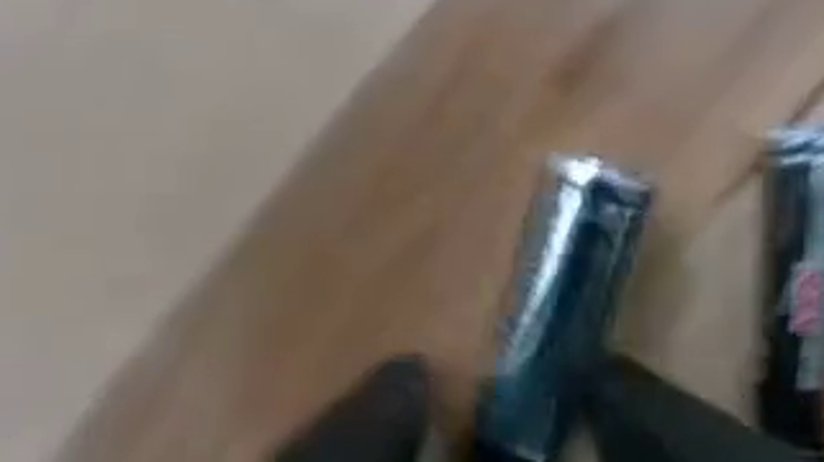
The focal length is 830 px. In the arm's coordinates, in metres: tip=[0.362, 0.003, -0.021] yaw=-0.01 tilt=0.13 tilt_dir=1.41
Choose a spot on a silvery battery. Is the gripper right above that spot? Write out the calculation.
Silvery battery: at (550, 296)
Where the gripper would land: (517, 395)
Gap right in the image ≈ 0.002 m
Gap up in the image ≈ 0.017 m
Image right, in the arm's axes = (cos(yaw), sin(yaw)) = (cos(-0.01), sin(-0.01)) = (1.000, -0.010)
Image up, in the arm's axes = (-sin(yaw), cos(yaw)) = (0.010, 1.000)
Move = gap right · image right + gap up · image up = 0.002 · (1.000, -0.010) + 0.017 · (0.010, 1.000) = (0.002, 0.017) m
New position = tip + move = (0.362, 0.003) + (0.002, 0.017) = (0.364, 0.020) m
Distance to move = √(0.002² + 0.017²) = 0.017 m
Lined up (within 0.02 m)? 0.017 < 0.02, so yes
